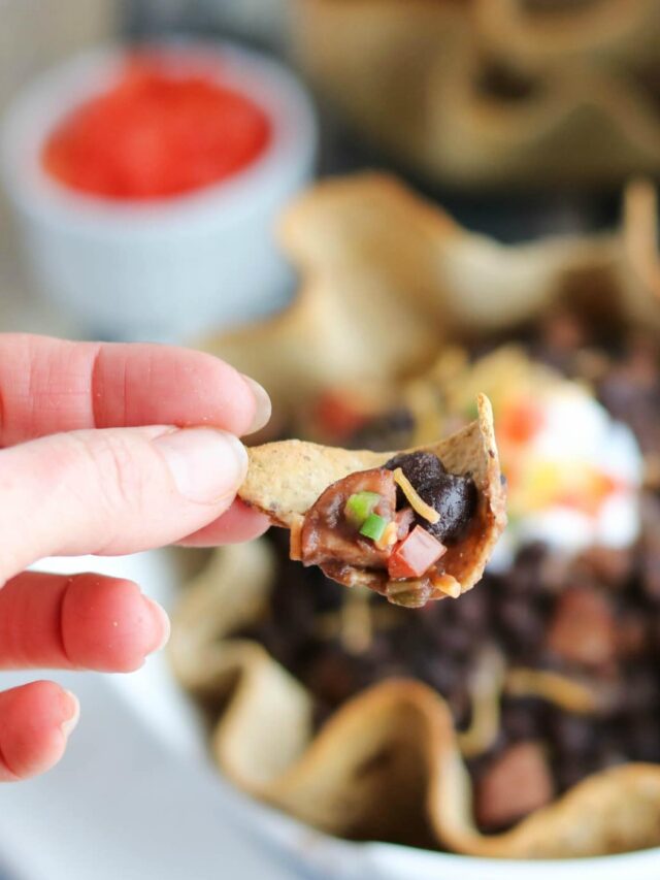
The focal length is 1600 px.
Q1. Which has the larger distance to the camera, the shredded cheese seen at (484, 705) or the chip scoop of dip seen at (389, 511)?
A1. the shredded cheese

Q2. What's the z-distance of the diced tomato seen at (415, 555) from the camera? Roughly is fine. Don't use digits.
A2. twenty-three centimetres

Q3. distance from camera to the golden brown chip seen at (325, 465)? Roughly is fine. Don't use digits.
A3. twenty-four centimetres

